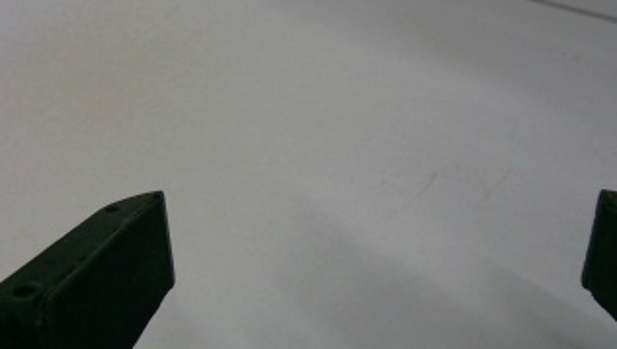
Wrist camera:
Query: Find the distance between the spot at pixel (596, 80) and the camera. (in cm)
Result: 15.3 centimeters
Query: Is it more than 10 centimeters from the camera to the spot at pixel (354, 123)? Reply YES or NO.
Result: YES
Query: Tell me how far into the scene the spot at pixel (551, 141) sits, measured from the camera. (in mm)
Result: 142 millimeters
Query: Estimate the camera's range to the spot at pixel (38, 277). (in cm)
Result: 6.4 centimeters
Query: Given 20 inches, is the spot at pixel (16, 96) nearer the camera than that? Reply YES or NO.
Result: YES
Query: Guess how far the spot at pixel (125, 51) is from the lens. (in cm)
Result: 23.3 centimeters
